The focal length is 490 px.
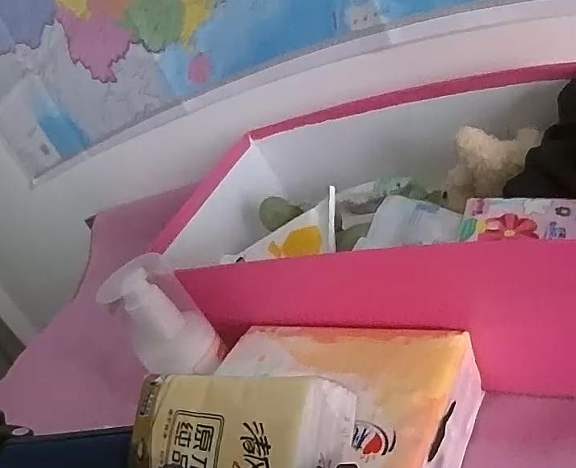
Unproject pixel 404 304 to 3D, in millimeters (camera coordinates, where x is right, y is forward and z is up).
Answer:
(51, 208, -29)

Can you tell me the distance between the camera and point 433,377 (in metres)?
0.18

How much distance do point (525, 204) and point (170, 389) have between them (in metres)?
0.18

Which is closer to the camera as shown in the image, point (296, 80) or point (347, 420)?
point (347, 420)

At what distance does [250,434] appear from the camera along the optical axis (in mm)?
113

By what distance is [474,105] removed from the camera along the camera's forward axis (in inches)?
12.08

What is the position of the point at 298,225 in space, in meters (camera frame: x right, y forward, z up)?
(0.006, 0.299, 0.005)

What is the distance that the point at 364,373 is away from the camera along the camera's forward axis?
195 millimetres

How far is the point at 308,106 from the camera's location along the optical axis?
1.422 feet

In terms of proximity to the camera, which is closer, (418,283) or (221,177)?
(418,283)

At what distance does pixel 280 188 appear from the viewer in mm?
437

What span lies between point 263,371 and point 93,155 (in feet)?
1.76

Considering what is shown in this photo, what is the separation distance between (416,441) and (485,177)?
16.1 centimetres

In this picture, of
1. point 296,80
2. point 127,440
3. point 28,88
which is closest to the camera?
point 127,440

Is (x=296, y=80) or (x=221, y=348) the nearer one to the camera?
(x=221, y=348)

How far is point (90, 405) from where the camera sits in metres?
0.37

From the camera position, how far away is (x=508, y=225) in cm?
20.6

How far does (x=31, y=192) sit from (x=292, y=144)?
0.65m

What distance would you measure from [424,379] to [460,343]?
0.03 metres

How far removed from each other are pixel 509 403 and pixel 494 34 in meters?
0.24

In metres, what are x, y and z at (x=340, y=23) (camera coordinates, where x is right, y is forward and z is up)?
(0.042, 0.364, 0.168)

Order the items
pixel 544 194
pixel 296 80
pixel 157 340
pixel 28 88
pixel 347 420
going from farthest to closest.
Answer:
pixel 28 88
pixel 296 80
pixel 157 340
pixel 544 194
pixel 347 420

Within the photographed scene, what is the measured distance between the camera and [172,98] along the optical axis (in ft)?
1.68
